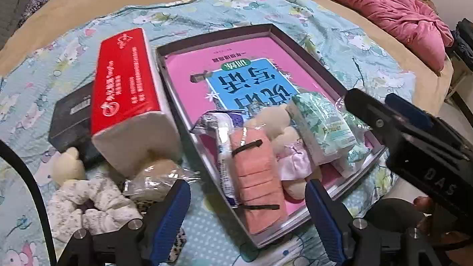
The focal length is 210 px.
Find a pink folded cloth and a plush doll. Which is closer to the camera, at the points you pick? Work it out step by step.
Pink folded cloth: pixel (258, 178), depth: about 17.2 cm
Plush doll: pixel (284, 135), depth: about 20.7 cm
Comparison: 17.2 < 20.7
Closer: pink folded cloth
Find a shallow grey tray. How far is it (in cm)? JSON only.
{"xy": [171, 69], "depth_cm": 28.7}
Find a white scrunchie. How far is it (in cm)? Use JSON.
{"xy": [91, 205], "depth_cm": 13.7}
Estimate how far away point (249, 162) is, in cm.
17.3
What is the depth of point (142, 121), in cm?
15.3
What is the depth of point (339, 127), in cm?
19.8
